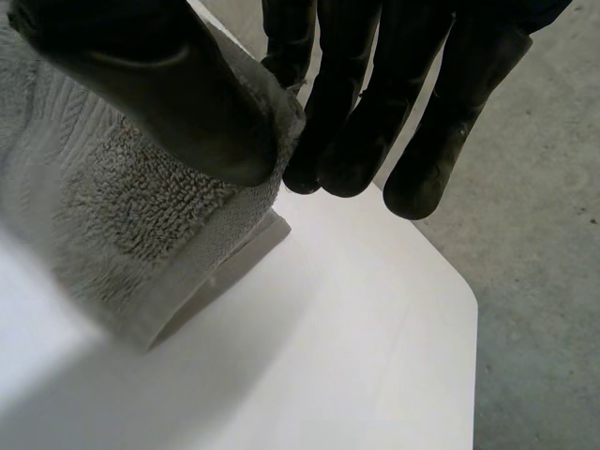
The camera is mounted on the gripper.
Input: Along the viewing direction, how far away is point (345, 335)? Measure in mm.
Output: approximately 351 mm
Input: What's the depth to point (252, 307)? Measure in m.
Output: approximately 0.295 m
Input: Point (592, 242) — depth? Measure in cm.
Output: approximately 56.1 cm
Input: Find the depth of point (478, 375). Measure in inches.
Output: approximately 28.5 in
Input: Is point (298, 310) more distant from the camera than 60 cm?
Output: no
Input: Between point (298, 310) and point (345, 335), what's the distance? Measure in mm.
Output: approximately 58 mm
